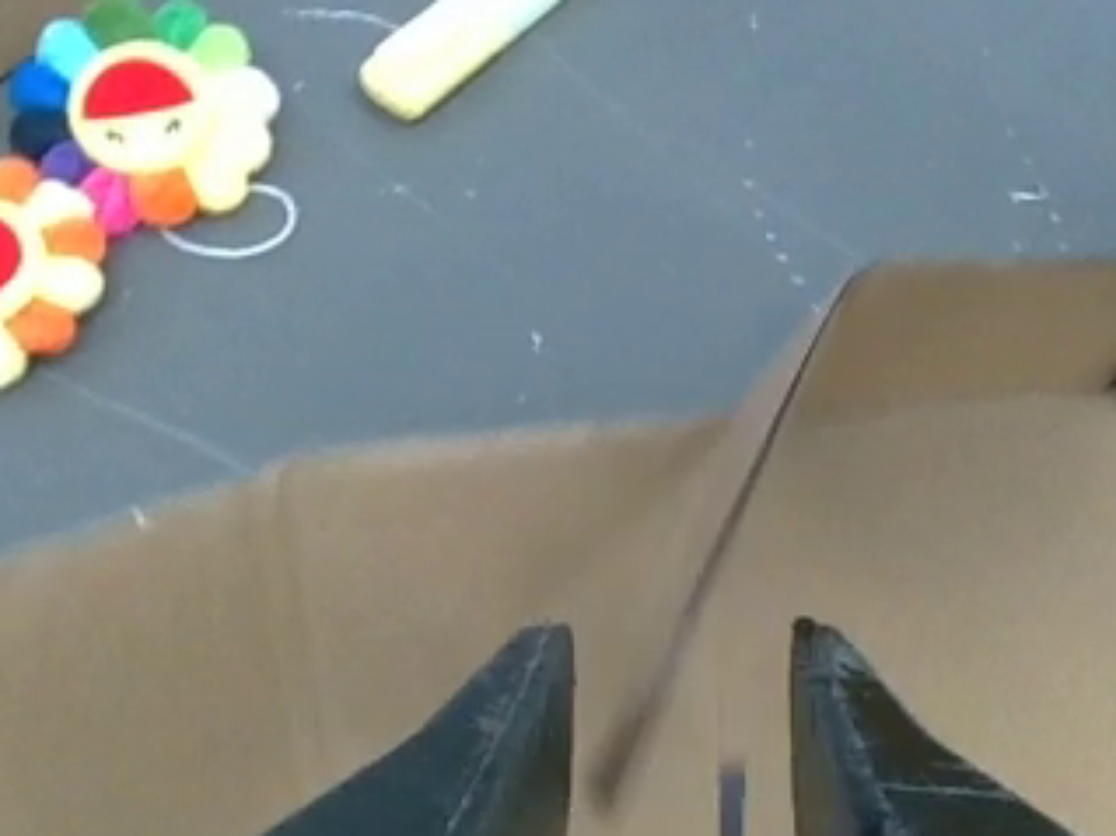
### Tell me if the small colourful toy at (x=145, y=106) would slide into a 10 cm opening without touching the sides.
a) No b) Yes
b

